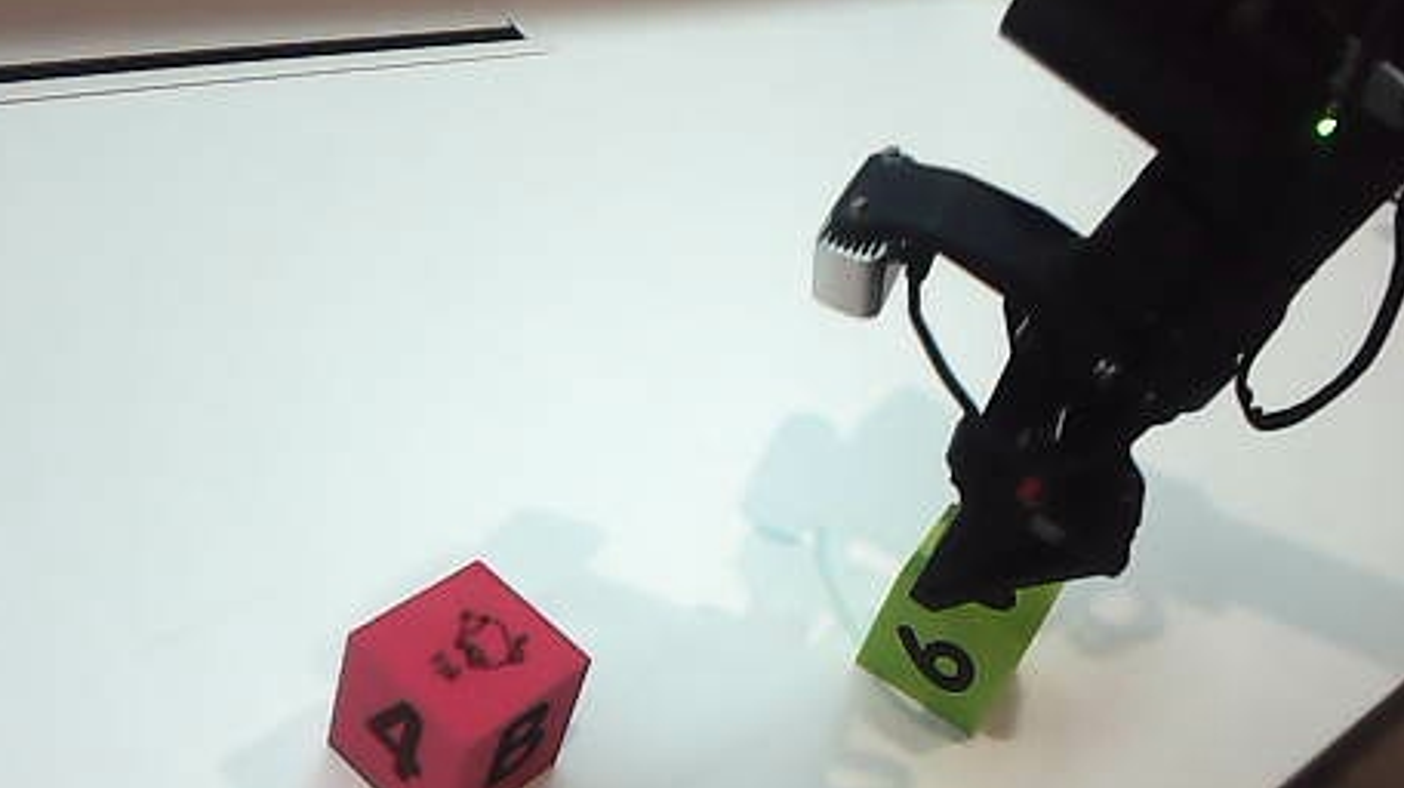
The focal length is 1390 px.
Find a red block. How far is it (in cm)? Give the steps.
Location: (463, 681)
Edge pixels: (368, 781), (536, 613)
Apparent size = √((536 − 368)² + (781 − 613)²) = 238 px
Physical size ≈ 6.9 cm
Depth = focal length × physical size ÷ apparent size = 1390 × 6.9 ÷ 238 = 40.3 cm
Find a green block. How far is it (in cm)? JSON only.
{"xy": [956, 657], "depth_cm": 48.9}
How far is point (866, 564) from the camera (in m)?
0.558
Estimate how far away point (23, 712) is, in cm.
40.6
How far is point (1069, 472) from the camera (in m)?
0.396
